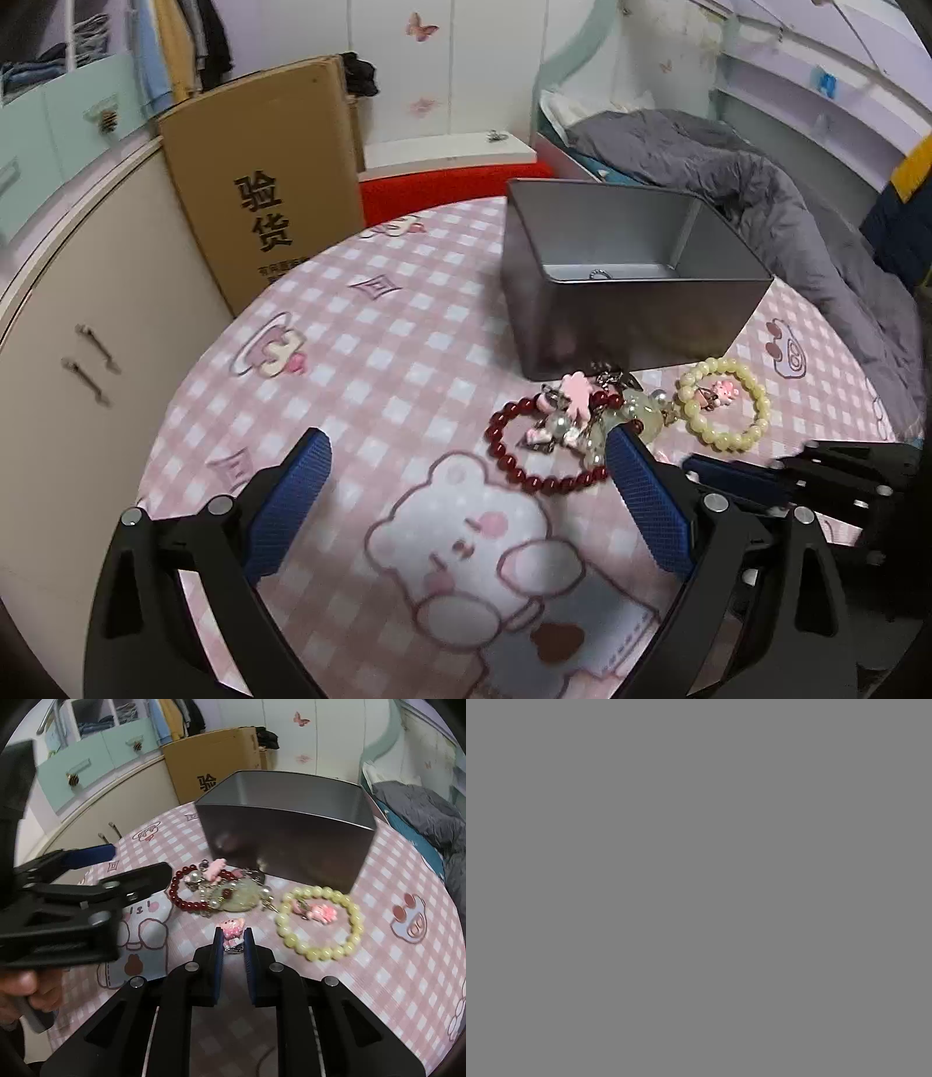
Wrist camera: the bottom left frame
Give me the depth of the grey metal tin located at (x=291, y=827). (Unit: inches) A rough figure will do. Digits only. 4
how far apart the grey metal tin located at (x=291, y=827) and the small pink figurine charm located at (x=232, y=930)
(Unit: inches) A rough figure will do. Digits only. 3
Point (x=359, y=950) to point (x=132, y=759), how far? (Unit: inches) A rough figure will do. Digits only. 43
Camera-to-point (x=227, y=748) range? (Unit: inches) A rough figure will do. Digits only. 25
Compute the depth of the small pink figurine charm located at (x=232, y=930) in camera coordinates. (Unit: inches) A rough figure will do. Digits only. 5
